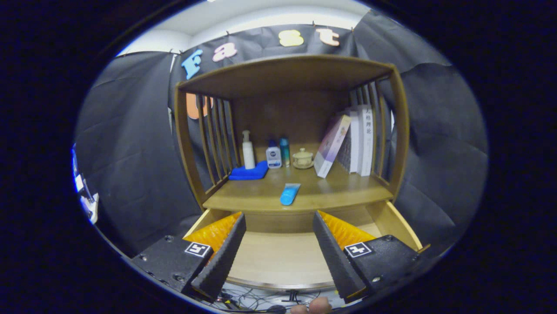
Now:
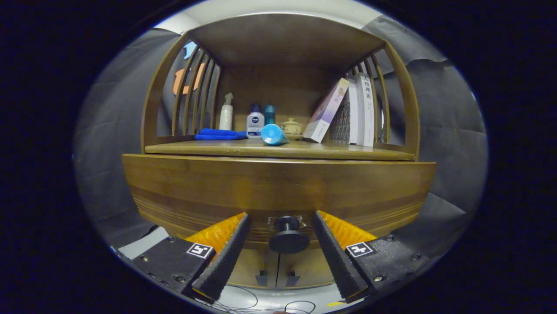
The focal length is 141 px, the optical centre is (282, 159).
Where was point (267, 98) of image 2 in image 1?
[280, 126]
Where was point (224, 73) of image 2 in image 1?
[235, 107]
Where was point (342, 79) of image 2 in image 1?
[344, 116]
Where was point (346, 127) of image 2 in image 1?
[348, 158]
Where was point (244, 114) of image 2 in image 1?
[262, 146]
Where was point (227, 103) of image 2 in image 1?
[246, 139]
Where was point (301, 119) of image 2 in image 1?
[311, 146]
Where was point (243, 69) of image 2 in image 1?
[251, 100]
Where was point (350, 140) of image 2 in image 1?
[350, 170]
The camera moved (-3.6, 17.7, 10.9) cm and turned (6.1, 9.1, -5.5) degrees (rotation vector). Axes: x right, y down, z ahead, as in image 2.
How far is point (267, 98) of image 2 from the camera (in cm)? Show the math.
In image 1: (280, 126)
Lens distortion: too large to triangulate
Estimated depth ≈ 48.2 cm
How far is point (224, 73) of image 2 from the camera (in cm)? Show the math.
In image 1: (235, 107)
Lens distortion: too large to triangulate
Estimated depth ≈ 43.9 cm
